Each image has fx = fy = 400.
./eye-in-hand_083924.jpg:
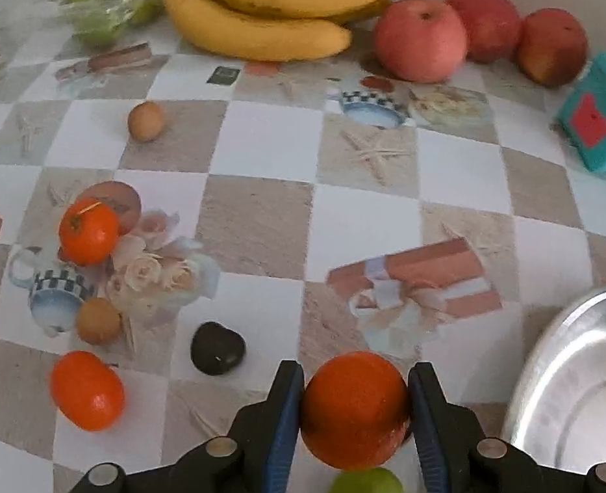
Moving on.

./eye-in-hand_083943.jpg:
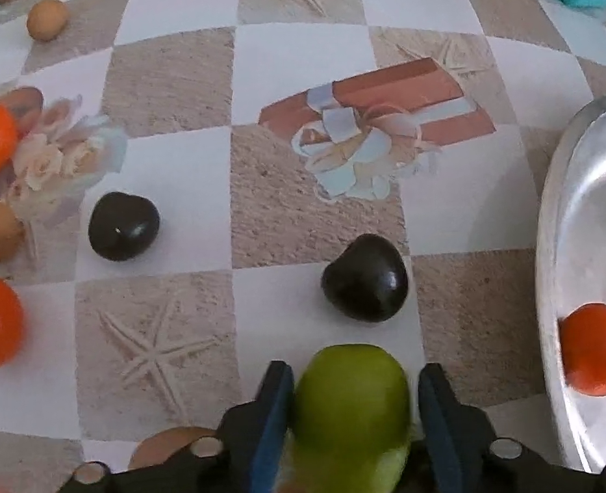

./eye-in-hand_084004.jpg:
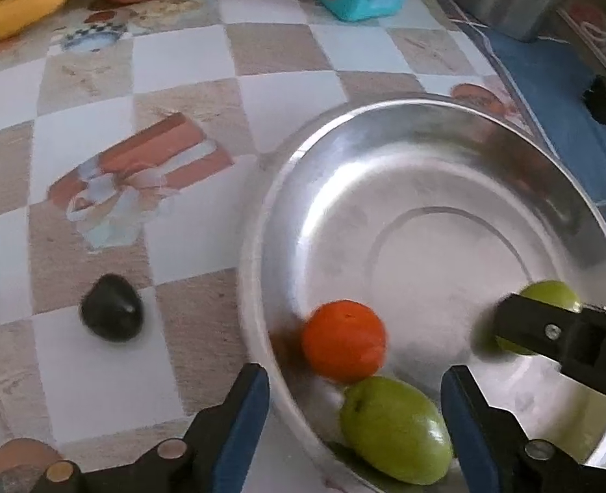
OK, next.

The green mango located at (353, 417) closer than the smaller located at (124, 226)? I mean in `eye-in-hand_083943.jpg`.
yes
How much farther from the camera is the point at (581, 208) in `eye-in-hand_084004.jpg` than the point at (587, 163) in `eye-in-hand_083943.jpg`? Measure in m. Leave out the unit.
0.068
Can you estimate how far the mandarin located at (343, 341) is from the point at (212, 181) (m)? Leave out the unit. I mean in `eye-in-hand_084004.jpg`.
0.108
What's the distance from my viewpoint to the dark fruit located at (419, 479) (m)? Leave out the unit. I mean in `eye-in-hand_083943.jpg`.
0.107
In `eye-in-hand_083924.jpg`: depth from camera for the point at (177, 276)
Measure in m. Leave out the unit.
0.217
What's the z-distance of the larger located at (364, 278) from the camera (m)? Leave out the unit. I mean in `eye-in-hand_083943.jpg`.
0.124
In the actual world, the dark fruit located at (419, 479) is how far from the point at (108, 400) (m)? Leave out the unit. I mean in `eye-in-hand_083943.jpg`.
0.113
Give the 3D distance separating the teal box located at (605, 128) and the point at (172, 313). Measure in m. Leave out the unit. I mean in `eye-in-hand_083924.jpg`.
0.338
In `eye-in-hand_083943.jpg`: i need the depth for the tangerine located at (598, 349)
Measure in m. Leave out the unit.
0.111
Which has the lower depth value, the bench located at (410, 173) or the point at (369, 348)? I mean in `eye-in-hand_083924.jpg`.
point at (369, 348)
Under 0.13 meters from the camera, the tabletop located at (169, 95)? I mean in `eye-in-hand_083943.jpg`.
no
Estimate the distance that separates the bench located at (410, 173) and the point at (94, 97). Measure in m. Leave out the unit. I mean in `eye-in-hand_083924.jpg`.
0.248
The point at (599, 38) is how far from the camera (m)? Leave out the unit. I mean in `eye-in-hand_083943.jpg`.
0.200
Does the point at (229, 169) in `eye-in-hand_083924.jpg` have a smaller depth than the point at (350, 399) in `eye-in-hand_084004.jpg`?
no
